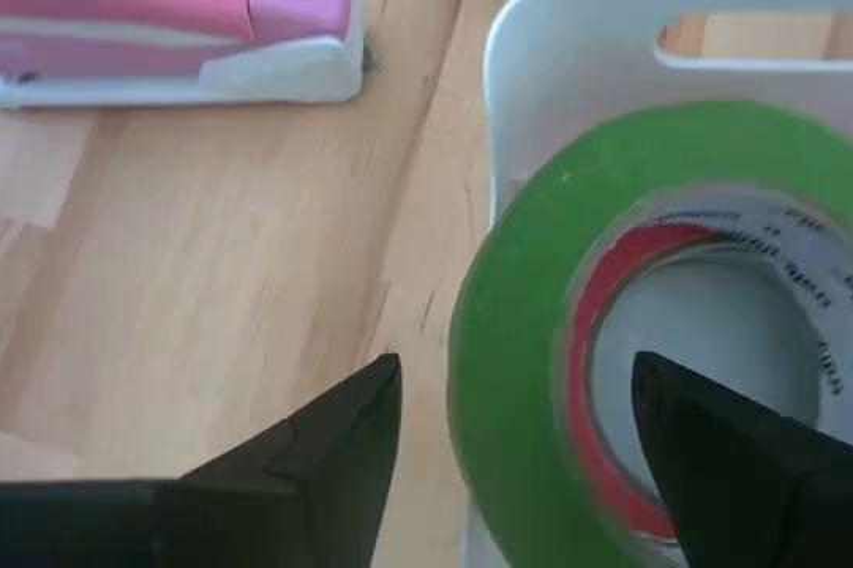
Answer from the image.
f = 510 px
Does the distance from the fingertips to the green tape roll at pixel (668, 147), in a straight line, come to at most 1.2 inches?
No
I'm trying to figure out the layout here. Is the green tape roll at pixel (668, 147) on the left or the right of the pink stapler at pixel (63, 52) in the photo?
Right
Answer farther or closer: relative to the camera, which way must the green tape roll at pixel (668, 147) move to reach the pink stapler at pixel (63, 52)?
Farther
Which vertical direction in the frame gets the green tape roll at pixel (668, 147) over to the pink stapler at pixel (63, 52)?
Up
